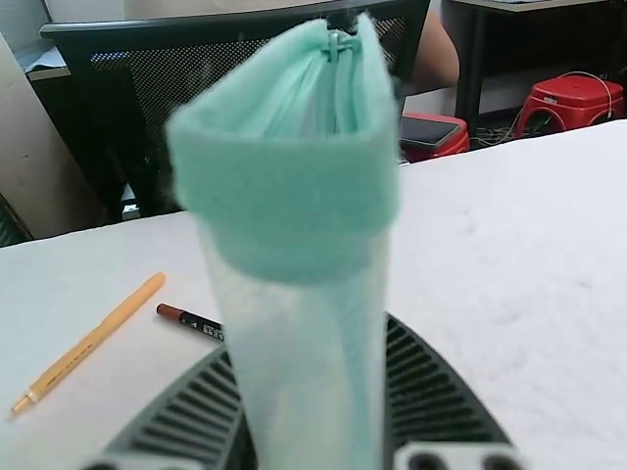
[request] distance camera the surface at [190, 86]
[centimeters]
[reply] 57.6cm.
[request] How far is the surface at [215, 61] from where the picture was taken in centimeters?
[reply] 56.0cm.
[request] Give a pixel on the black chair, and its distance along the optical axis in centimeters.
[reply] [138, 109], 58.8cm
